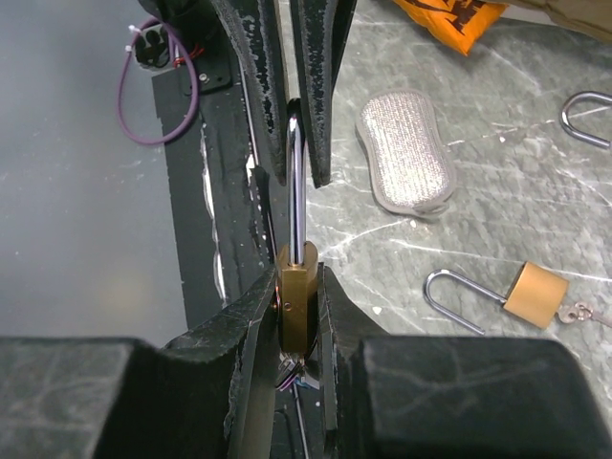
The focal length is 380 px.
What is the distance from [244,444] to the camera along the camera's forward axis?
0.074 meters

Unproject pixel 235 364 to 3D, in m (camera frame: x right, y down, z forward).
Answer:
(-0.013, 0.023, 0.063)

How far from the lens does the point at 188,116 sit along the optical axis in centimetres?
49.8

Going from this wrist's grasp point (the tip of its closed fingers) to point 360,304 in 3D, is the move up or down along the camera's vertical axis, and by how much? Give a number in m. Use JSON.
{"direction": "down", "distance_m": 0.069}

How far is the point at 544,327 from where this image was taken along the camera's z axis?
380 mm

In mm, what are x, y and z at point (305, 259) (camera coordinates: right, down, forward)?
(-2, 10, 114)

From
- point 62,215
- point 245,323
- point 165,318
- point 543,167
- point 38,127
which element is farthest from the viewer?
point 38,127

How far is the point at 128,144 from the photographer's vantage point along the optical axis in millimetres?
516

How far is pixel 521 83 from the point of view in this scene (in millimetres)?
441

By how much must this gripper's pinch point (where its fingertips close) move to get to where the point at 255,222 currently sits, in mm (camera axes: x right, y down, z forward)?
(-65, -25, 317)

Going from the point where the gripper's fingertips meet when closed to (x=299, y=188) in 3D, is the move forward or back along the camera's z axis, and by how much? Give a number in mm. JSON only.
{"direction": "back", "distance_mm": 42}

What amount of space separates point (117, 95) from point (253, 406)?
22.71 inches

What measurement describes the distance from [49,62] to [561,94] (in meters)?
0.710

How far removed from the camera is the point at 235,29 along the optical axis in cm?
8.5

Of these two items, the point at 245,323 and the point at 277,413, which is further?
the point at 277,413

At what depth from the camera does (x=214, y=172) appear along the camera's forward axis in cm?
48.5

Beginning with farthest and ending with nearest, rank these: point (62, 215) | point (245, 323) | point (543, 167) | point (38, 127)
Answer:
1. point (38, 127)
2. point (62, 215)
3. point (543, 167)
4. point (245, 323)

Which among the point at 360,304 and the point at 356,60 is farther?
the point at 356,60

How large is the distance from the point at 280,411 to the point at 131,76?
492 mm

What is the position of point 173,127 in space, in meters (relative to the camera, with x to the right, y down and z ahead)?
(-0.188, -0.135, 0.505)

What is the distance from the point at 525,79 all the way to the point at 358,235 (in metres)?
0.271

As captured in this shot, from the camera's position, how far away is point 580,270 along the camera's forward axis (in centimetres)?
39.5

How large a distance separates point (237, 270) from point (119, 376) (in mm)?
434

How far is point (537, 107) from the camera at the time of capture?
0.432 metres

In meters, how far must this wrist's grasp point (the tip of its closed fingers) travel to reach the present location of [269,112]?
0.072

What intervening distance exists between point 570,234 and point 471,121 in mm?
165
